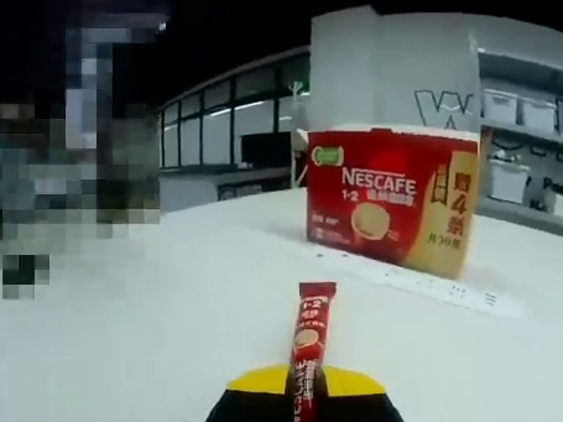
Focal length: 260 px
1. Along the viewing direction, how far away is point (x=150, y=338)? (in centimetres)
Around 17.6 centimetres
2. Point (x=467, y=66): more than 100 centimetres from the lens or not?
Yes
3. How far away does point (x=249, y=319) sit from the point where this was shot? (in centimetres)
Around 20.8 centimetres
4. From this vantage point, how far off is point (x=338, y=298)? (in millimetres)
Around 240 millimetres
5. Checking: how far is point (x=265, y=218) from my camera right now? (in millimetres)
Around 525 millimetres
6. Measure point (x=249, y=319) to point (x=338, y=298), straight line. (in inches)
Around 3.5 inches
